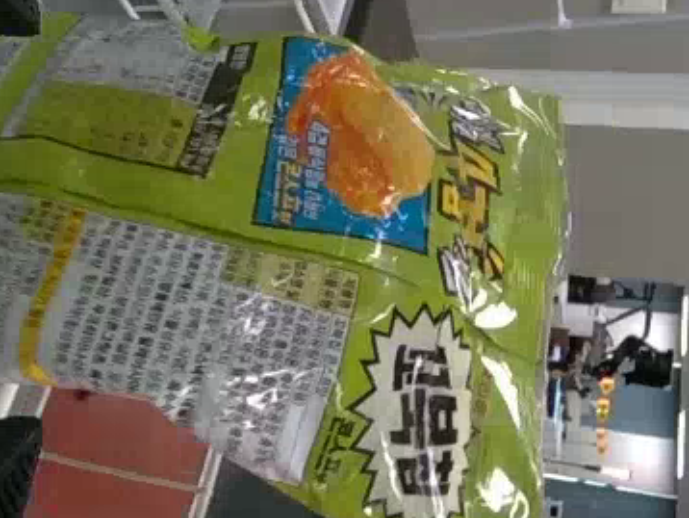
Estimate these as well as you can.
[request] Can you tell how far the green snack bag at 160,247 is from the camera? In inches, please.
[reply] ~7.7in
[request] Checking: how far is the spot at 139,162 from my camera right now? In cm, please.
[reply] ~20.6cm
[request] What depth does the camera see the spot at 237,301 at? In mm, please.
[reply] ~191mm
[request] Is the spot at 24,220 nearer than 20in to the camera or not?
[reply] yes
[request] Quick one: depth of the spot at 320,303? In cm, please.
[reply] ~19.3cm
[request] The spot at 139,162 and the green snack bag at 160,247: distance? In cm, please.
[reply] ~2.8cm
